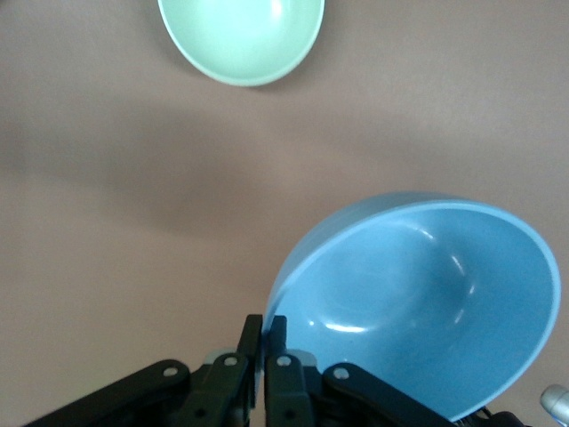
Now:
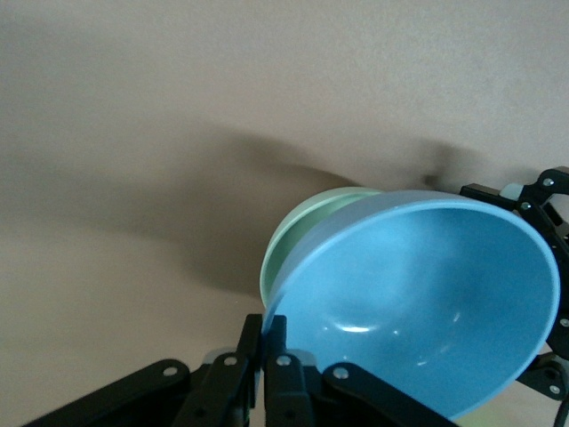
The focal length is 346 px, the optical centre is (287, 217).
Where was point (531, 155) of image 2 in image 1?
hidden
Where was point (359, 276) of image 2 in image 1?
moved
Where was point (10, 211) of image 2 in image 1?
[190, 309]
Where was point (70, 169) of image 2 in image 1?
[225, 286]
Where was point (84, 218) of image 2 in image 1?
[229, 310]
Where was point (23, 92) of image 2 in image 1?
[206, 252]
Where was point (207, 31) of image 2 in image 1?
[301, 217]
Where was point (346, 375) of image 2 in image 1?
on the gripper
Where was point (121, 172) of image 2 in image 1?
[251, 285]
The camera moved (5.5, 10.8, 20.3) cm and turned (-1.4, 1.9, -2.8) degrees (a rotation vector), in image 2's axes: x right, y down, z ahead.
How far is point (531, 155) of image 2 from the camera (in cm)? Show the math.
In image 1: hidden, so can't triangulate
Depth ≈ 28.2 cm
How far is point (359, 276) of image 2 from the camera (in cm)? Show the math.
In image 1: it moved, so can't triangulate
Depth ≈ 19.4 cm
